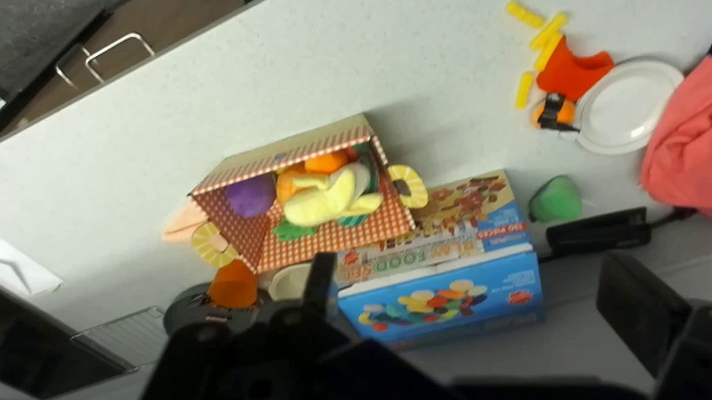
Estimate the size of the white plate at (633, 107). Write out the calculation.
True size ≈ 14.4 cm
Opposite edges: (595, 153), (648, 59)
Apparent size = √((648 − 595)² + (153 − 59)²) = 108 px
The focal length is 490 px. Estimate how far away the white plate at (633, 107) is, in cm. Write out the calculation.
Distance = focal length × true size ÷ apparent size = 490 × 14.4 ÷ 108 = 65.3 cm
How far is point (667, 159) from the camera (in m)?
0.720
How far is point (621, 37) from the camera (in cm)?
62.8
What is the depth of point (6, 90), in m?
1.032
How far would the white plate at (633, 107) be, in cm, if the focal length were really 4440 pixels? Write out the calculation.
Distance = focal length × true size ÷ apparent size = 4440 × 14.4 ÷ 108 = 592.0 cm
